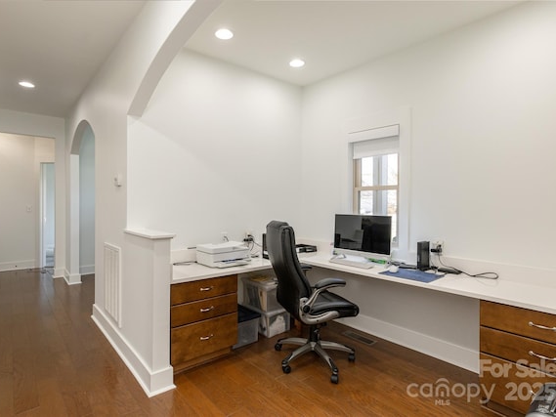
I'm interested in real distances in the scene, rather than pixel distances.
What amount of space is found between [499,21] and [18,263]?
7.94 metres

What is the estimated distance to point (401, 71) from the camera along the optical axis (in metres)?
3.13

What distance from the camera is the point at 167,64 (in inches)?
92.5

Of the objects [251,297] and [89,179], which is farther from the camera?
[89,179]

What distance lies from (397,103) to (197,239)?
93.0 inches

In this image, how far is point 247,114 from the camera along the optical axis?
3.59 meters

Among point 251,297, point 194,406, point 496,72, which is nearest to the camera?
point 194,406

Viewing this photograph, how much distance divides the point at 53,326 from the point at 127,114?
2.39 metres

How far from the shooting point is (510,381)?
1.97 metres

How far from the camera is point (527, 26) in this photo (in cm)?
241

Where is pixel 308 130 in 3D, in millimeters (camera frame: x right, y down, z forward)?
(370, -969, 4004)

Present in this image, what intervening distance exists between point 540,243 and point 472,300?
2.10ft

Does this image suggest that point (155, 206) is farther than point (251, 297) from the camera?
No

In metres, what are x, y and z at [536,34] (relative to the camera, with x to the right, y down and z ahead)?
(1.85, -1.24, 2.37)

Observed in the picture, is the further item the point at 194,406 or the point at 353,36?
the point at 353,36

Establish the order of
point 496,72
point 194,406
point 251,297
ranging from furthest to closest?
point 251,297 > point 496,72 > point 194,406

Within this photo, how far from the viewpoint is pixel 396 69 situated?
3168 millimetres

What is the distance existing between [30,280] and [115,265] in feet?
11.6

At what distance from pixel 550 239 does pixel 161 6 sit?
3.13 meters

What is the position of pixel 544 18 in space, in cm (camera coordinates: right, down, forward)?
(187, -134, 234)

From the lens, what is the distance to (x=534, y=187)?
2386 millimetres

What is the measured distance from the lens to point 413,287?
299cm

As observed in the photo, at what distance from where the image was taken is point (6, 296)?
4324mm
